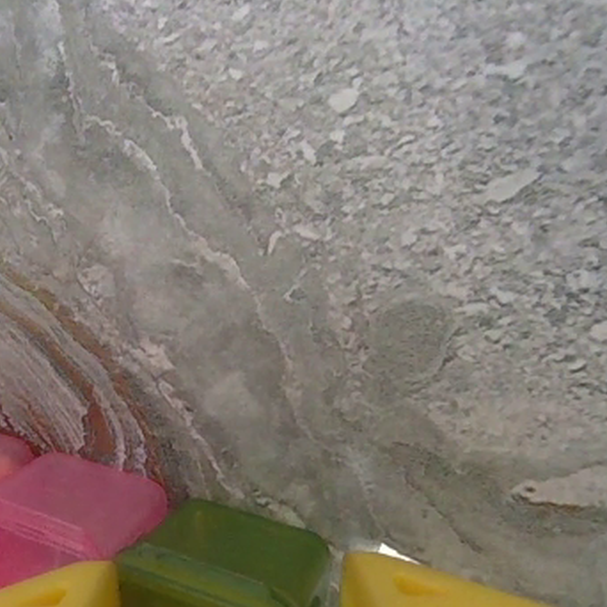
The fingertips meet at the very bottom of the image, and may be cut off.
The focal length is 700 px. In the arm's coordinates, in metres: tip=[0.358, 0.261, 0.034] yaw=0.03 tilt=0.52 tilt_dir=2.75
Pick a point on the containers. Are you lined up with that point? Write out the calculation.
Containers: at (169, 575)
Spot straight below the gripper: (232, 589)
Error right in the picture ≈ -0.008 m
Error up in the picture ≈ 0.001 m
Picture right, in the arm's axes = (cos(yaw), sin(yaw)) = (cos(0.03), sin(0.03)) = (1.000, 0.030)
Picture up, in the arm's axes = (-sin(yaw), cos(yaw)) = (-0.030, 1.000)
Move = error right × picture right + error up × picture up = -0.008 × (1.000, 0.030) + 0.001 × (-0.030, 1.000) = (-0.008, 0.001) m
Goal = tip + move = (0.358, 0.261) + (-0.008, 0.001) = (0.350, 0.262) m
Length of the move = √((-0.008)² + 0.001²) = 0.008 m
Lined up (within 0.02 m)? 0.008 < 0.02, so yes
